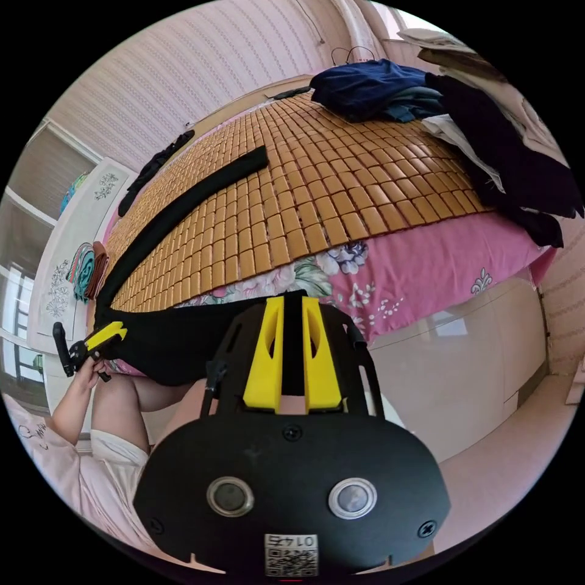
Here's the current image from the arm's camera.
how far past the surface at (325,288) is the surface at (183,216), depth-wise
Use cm. Answer in JSON.
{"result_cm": 12.9}
What is the distance between the camera and the surface at (413,306) in cm? Answer in JSON.
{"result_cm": 16.1}
Range to the surface at (314,190) in cm? Answer in JSON.
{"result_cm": 20.6}
How much is the distance from the surface at (183,216) to the surface at (350,184) in cm? Answer in JSON.
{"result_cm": 33.6}
How far is the surface at (303,236) from where the picture was taken in cm? Answer in JSON.
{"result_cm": 19.3}
